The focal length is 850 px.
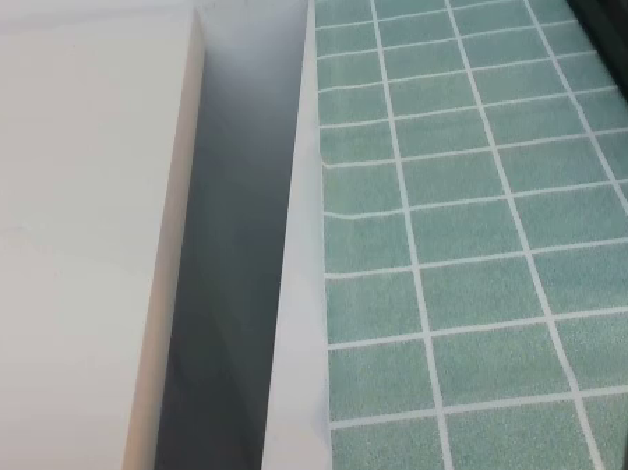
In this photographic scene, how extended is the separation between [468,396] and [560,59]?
0.24 metres

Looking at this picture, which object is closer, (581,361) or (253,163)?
(581,361)

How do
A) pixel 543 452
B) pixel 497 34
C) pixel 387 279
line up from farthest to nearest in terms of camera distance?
pixel 497 34
pixel 387 279
pixel 543 452

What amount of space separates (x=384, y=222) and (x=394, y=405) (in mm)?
103

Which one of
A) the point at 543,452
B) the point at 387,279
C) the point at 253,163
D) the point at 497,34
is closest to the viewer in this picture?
the point at 543,452

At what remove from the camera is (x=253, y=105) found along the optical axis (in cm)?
62.8

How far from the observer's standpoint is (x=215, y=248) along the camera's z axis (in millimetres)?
702

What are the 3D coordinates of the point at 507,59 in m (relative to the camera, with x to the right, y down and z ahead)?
(0.108, -0.099, 0.470)

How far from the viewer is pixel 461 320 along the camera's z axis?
0.33 m

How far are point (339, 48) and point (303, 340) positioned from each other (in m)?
0.24

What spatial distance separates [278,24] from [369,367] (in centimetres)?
34.2

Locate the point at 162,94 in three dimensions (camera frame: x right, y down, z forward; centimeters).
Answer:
(-8.9, -8.4, 51.1)

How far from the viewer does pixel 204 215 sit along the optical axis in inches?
26.92

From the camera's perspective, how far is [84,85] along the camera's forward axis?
531 mm

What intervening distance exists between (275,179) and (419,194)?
0.29 m

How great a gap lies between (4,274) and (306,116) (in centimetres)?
16.9

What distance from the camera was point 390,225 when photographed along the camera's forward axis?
0.38m

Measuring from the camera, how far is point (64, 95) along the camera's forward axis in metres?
0.53

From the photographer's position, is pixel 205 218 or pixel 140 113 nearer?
pixel 140 113

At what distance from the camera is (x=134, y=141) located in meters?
0.47

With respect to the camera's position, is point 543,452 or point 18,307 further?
point 18,307

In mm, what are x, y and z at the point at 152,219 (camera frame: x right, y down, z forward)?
(-78, -7, 419)

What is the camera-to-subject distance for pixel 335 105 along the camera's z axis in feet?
1.51
